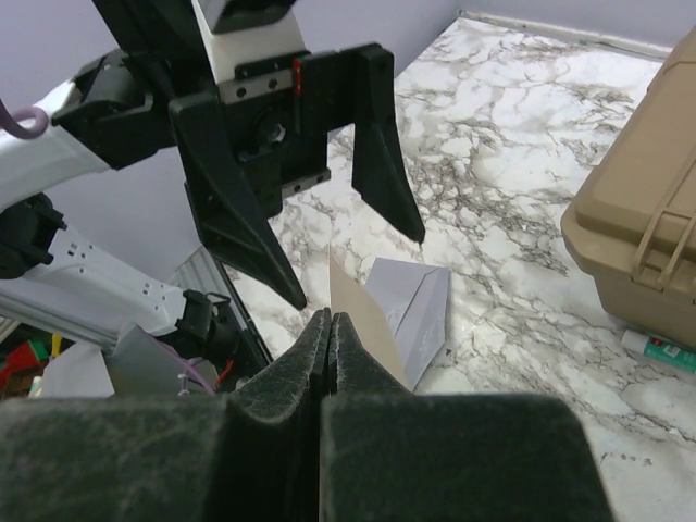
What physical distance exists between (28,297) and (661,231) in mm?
940

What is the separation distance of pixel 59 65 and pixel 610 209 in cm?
75.1

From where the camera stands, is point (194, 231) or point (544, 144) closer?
point (544, 144)

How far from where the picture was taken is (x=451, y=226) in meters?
0.634

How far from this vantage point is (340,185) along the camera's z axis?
2.642ft

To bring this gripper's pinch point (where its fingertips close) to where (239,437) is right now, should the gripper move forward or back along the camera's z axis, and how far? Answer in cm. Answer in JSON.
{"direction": "back", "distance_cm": 10.6}

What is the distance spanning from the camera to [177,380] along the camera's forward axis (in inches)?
30.02

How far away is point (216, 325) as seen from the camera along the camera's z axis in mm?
692

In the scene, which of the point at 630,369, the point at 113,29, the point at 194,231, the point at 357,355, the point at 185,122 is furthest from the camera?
the point at 194,231

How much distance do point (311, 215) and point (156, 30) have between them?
0.553 m

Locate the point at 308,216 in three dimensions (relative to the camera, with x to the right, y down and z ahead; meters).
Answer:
(-0.081, -0.089, 0.808)

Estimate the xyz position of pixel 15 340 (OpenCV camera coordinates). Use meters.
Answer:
(-1.819, 0.416, 2.282)

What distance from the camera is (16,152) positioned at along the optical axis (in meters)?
0.333

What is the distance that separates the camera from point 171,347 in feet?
2.293

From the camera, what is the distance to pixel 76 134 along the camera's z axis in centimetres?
30.9

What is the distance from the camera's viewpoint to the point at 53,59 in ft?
2.047

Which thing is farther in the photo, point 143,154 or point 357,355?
point 143,154

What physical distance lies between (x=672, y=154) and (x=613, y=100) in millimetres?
368

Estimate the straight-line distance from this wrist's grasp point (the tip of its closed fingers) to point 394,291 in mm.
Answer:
484

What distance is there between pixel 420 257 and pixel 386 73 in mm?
397

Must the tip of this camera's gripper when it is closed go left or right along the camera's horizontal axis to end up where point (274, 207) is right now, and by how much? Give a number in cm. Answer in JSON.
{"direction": "left", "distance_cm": 4.7}

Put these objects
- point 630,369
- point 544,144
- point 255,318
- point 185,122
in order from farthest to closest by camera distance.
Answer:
point 255,318 > point 544,144 > point 630,369 > point 185,122

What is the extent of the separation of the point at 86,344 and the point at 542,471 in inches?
42.63

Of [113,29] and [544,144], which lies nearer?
[113,29]

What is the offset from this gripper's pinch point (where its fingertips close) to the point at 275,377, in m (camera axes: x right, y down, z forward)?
(-0.010, 0.004, -0.061)

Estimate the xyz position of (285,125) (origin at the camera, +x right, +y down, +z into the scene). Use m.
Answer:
(-0.042, -0.088, 0.269)

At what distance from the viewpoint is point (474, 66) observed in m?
0.781
